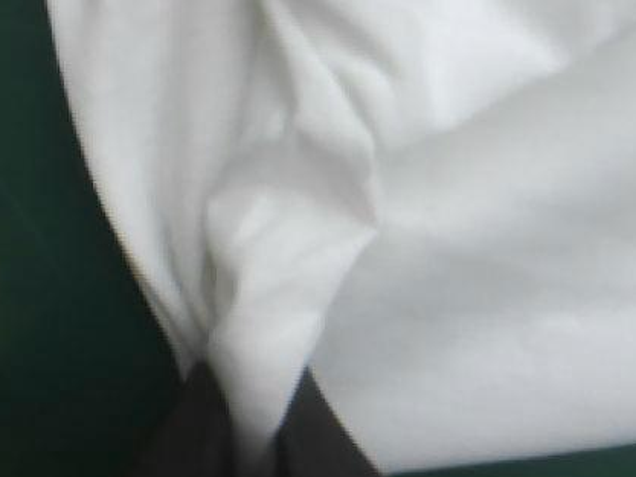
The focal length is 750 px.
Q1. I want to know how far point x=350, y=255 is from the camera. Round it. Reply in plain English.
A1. Approximately 11 centimeters.

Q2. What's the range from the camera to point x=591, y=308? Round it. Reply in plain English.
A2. Roughly 12 centimeters from the viewpoint.

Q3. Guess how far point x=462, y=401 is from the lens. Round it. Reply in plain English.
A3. That's 12 centimeters.

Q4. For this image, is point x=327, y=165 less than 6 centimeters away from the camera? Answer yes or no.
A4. No.

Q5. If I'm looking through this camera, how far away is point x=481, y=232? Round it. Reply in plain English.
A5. Close to 11 centimeters.

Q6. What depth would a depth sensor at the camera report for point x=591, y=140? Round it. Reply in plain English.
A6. Approximately 11 centimeters.

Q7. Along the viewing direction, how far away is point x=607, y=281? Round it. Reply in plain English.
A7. Looks like 12 centimeters.

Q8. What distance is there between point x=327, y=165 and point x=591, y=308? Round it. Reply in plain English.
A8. 5 centimeters or so.

